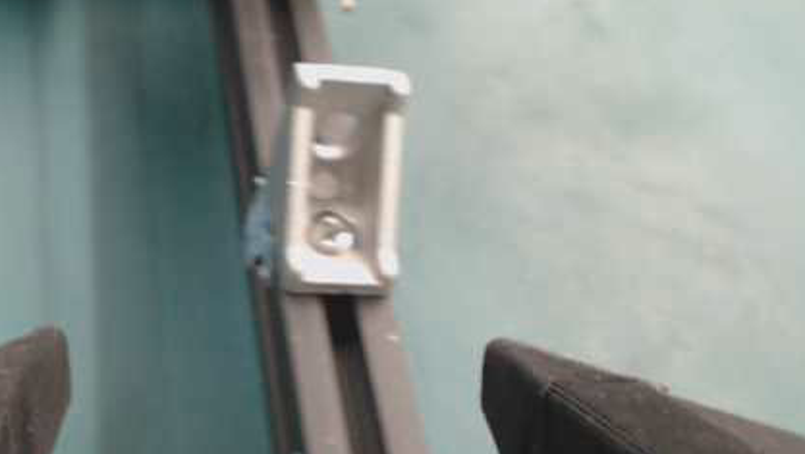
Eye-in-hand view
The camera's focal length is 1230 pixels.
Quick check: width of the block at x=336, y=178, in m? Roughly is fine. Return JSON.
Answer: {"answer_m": 0.02}
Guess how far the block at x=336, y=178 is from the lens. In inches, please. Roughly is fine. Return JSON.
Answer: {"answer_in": 9}
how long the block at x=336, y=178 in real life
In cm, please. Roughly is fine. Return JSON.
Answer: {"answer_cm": 4}
